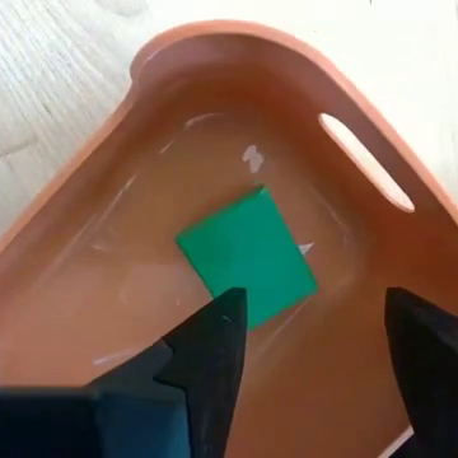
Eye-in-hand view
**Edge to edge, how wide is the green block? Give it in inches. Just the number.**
1.3

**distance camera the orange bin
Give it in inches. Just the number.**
5.4

